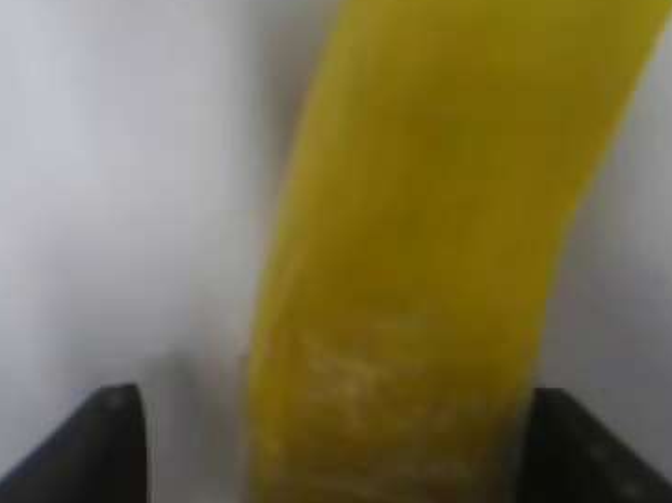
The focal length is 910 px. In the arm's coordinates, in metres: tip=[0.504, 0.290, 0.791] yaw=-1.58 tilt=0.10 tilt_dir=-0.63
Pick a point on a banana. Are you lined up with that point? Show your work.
Banana: at (457, 242)
Where the gripper would land: (325, 449)
Gap right in the picture ≈ 0.014 m
Gap up in the picture ≈ 0.030 m
Picture right, in the arm's axes = (cos(yaw), sin(yaw)) = (cos(-1.58), sin(-1.58)) = (-0.009, -1.000)
Picture up, in the arm's axes = (-sin(yaw), cos(yaw)) = (1.000, -0.009)
Move = gap right * picture right + gap up * picture up = 0.014 * (-0.009, -1.000) + 0.030 * (1.000, -0.009) = (0.030, -0.014) m
New position = tip + move = (0.504, 0.290) + (0.030, -0.014) = (0.534, 0.276) m
Length of the move = sqrt(0.030^2 + (-0.014)^2) = 0.033 m
Lined up (within 0.02 m)? 0.033 >= 0.02, so no
